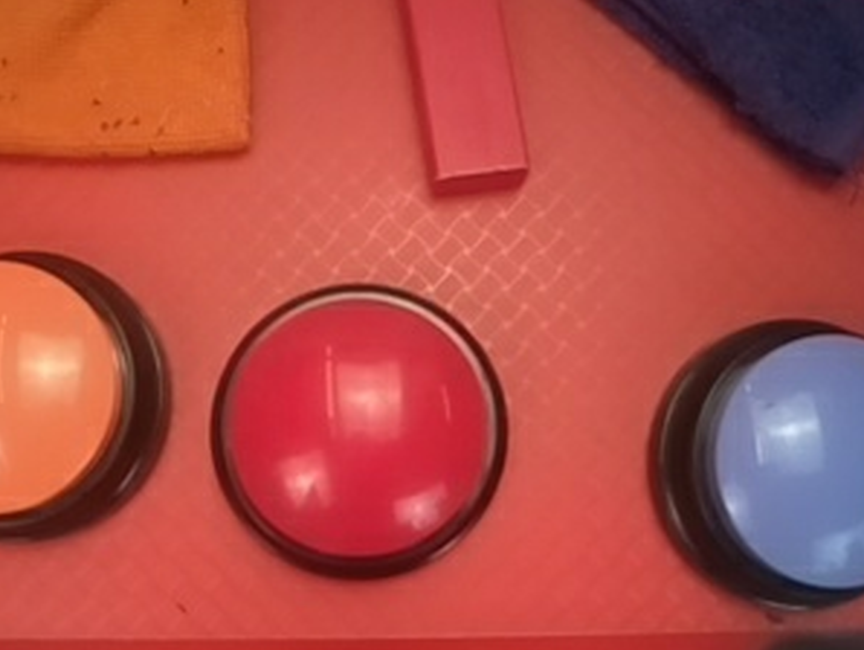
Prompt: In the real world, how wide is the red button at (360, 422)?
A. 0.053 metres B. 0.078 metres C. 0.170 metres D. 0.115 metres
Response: B. 0.078 metres

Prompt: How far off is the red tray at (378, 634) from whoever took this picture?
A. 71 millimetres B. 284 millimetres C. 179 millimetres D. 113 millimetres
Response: B. 284 millimetres

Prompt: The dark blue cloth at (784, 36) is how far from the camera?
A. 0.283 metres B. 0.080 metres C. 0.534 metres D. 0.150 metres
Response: A. 0.283 metres

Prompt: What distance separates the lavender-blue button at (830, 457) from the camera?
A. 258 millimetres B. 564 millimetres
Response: A. 258 millimetres

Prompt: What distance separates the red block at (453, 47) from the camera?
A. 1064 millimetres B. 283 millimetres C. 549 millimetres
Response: B. 283 millimetres

